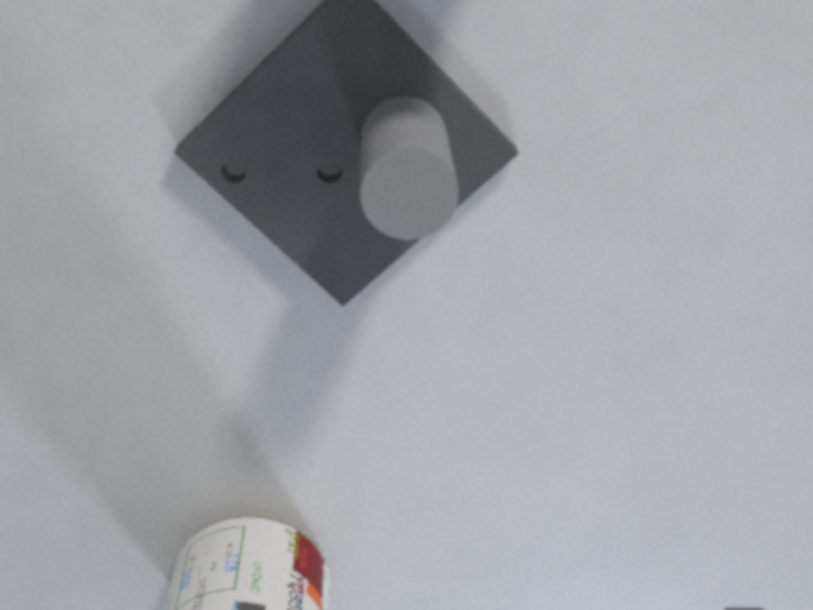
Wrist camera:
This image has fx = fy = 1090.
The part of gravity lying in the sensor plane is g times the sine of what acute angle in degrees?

27

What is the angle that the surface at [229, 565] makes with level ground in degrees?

90

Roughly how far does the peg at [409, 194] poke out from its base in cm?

6

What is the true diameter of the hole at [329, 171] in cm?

1

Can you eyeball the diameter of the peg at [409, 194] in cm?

3

